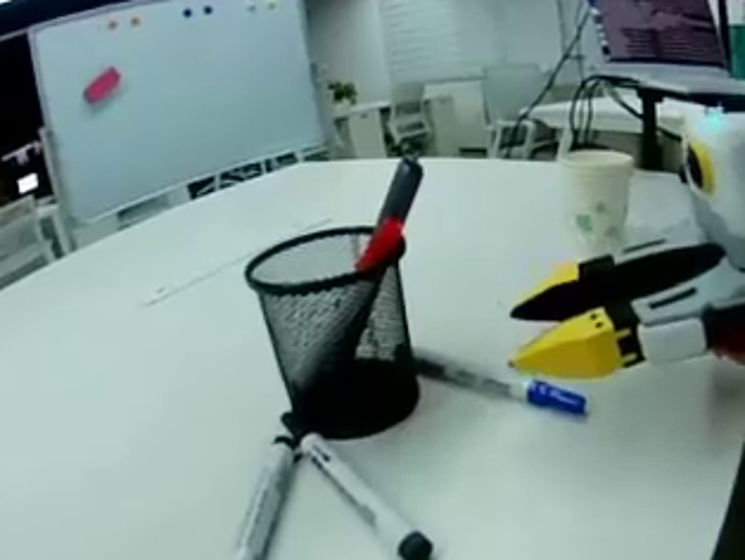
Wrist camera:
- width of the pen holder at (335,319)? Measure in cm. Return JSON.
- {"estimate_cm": 7.0}
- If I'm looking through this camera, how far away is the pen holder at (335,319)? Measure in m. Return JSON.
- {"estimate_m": 0.242}
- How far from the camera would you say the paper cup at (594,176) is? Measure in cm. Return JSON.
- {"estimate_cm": 40.8}
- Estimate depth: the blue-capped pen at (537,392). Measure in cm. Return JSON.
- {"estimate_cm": 27.5}
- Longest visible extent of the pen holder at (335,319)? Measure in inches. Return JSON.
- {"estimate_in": 5.0}
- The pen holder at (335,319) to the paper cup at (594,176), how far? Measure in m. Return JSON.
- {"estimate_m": 0.299}
